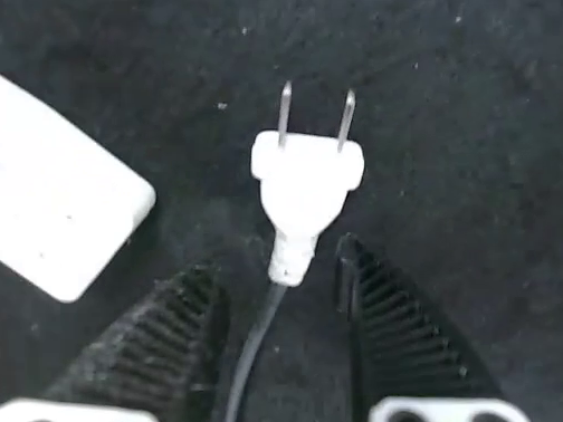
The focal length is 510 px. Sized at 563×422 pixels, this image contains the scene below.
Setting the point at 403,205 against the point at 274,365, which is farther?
the point at 274,365

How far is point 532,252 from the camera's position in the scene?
0.128 metres

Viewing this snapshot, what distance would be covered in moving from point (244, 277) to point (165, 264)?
0.067ft

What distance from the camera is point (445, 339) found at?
91 mm

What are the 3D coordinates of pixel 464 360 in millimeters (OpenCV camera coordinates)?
(31, 25, 86)

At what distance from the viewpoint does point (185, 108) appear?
0.115m

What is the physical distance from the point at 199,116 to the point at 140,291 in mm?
51

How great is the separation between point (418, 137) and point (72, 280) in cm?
8.4

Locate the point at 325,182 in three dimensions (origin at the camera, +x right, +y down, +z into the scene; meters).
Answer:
(0.009, -0.006, 0.107)

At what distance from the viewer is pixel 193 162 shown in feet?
0.394

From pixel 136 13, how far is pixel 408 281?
0.266 ft

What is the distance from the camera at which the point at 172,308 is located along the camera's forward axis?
0.105 meters

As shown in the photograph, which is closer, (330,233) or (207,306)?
(207,306)

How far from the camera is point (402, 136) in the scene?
0.116 metres

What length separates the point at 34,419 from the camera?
0.072 m

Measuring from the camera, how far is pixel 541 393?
0.147 m

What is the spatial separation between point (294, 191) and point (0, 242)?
0.063 metres

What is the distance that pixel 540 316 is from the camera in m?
0.136

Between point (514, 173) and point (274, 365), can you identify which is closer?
point (514, 173)

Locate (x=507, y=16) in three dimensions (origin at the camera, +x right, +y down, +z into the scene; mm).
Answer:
(48, -41, 105)

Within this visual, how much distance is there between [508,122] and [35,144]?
102mm
